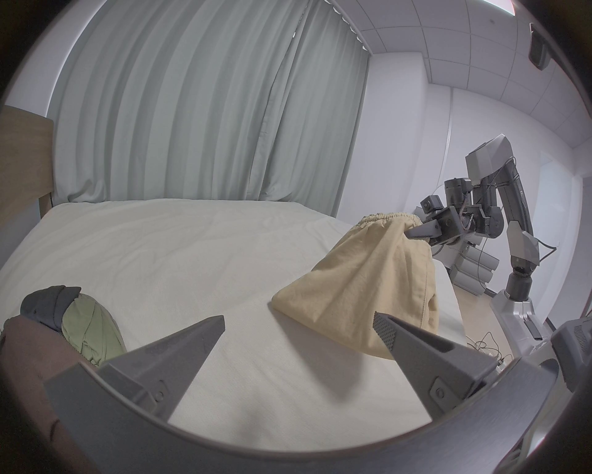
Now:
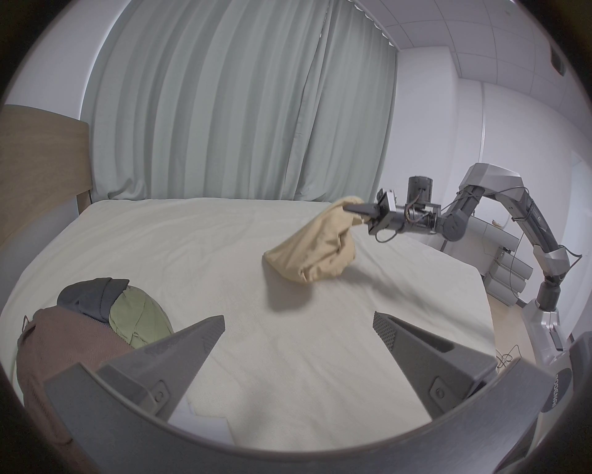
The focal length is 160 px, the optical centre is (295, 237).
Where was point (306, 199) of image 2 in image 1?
[272, 199]
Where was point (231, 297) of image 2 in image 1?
[180, 303]
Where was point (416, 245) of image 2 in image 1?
hidden
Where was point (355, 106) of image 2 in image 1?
[323, 107]
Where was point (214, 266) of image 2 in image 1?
[166, 271]
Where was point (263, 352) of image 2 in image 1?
[212, 360]
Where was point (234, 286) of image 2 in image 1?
[185, 291]
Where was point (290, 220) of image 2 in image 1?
[252, 220]
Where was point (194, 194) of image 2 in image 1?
[154, 195]
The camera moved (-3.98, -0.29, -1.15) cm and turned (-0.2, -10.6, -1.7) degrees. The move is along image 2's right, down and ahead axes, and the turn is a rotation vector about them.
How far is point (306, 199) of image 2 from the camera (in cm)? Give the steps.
Match in image 1: (272, 199)
Lens distortion: small
With the camera's turn undone = (272, 199) rotated by (0.2, 10.6, 1.7) degrees = (303, 199)
Parallax in x = 303 - 306 = -3 px, too small to triangulate
Depth ≈ 145.0 cm
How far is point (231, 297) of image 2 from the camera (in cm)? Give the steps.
Match in image 1: (180, 303)
Lens distortion: too large to triangulate
Depth ≈ 28.0 cm
